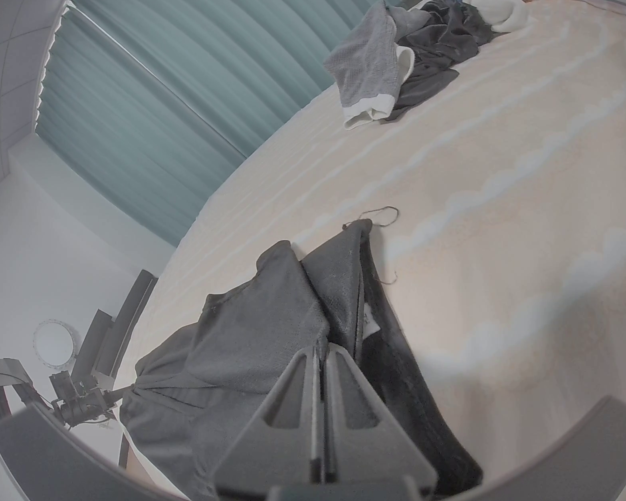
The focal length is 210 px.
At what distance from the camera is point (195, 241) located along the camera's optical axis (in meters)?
0.721

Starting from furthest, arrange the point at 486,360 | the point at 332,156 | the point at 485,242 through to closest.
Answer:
the point at 332,156
the point at 485,242
the point at 486,360

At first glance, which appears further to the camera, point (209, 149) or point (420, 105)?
point (209, 149)

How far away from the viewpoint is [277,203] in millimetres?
330

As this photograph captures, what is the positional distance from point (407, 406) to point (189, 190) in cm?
228.8

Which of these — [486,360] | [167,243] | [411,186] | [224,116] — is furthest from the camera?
[167,243]

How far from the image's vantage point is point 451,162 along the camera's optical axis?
135 mm

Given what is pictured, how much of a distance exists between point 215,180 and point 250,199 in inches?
63.18

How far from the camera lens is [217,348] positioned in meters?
0.178

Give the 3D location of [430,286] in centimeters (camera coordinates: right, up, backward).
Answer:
(6.4, -2.0, -10.4)

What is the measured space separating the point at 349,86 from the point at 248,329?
393mm

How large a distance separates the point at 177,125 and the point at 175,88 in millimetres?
313

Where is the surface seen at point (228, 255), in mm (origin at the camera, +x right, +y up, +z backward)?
(-151, -10, -357)

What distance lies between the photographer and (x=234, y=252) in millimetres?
343

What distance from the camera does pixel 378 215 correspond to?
16.1 cm

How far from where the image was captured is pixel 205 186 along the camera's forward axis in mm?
1820

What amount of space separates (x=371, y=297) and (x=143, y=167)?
95.20 inches

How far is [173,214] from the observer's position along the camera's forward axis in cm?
207.6

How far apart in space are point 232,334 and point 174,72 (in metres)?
1.863

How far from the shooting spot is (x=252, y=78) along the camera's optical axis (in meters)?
1.143

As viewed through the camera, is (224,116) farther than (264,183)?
Yes

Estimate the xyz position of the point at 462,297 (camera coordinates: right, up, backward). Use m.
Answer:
(0.074, -0.024, -0.088)

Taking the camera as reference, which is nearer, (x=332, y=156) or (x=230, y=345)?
(x=230, y=345)
